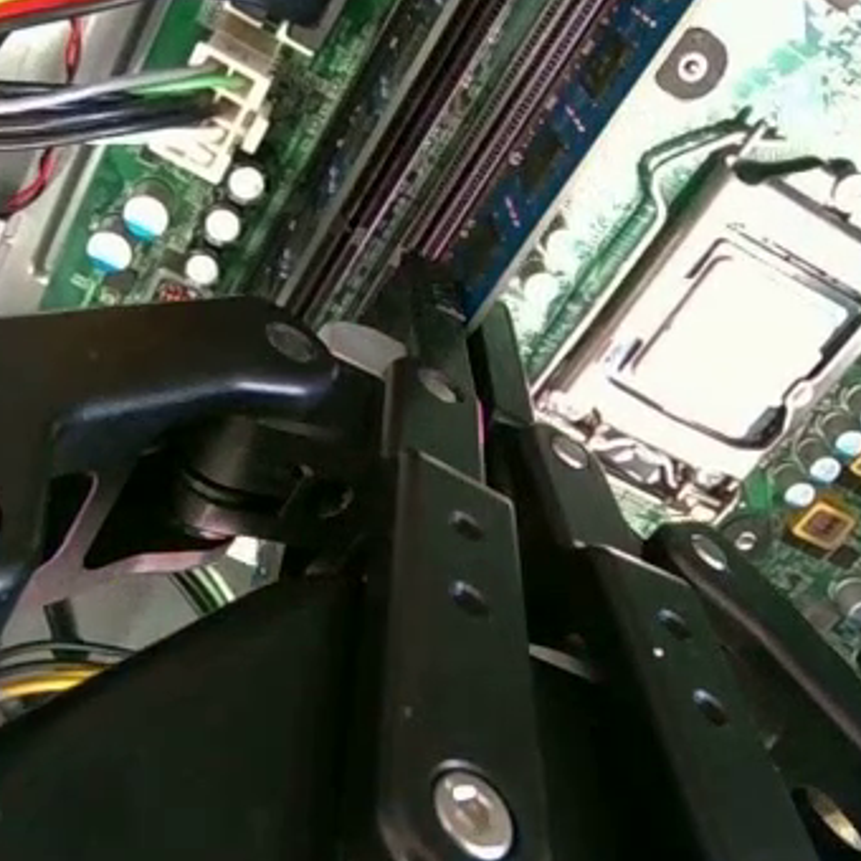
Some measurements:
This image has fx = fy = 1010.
The silver processor socket measures 0.063 meters across.
Measured from the camera, the silver processor socket is 0.182 meters away.
